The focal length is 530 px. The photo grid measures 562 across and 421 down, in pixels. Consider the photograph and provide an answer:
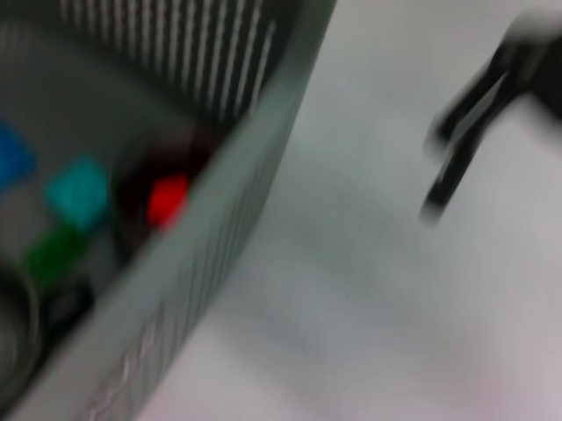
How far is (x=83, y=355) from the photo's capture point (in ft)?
0.460

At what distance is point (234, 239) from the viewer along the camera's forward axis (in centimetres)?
27.3

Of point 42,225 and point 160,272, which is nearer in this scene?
point 160,272

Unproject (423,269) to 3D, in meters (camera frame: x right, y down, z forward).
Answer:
(0.101, 0.038, 0.365)

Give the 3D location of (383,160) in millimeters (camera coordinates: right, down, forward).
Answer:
(82, -41, 406)

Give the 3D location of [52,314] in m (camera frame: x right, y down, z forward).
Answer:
(-0.119, 0.054, 0.287)

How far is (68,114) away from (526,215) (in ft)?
1.108

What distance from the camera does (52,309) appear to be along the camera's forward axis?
0.289m

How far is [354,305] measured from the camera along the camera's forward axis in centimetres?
34.1

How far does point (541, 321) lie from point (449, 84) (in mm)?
211

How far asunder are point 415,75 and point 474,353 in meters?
0.238

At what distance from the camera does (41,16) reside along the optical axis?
358 millimetres

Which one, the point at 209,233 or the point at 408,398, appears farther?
the point at 408,398

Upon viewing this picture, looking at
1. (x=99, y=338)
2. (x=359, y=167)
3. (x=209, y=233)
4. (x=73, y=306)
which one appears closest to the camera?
(x=99, y=338)

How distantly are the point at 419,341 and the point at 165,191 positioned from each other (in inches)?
7.28

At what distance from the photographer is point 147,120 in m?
0.368

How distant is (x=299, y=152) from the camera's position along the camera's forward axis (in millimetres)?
394

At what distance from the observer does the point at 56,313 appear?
288mm

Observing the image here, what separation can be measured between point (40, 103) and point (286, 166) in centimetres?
17.1

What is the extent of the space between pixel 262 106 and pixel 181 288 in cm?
7.7

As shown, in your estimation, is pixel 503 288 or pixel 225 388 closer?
pixel 225 388

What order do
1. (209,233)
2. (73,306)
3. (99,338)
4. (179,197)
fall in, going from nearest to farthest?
(99,338) < (209,233) < (73,306) < (179,197)

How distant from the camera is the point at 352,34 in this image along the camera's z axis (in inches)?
18.49
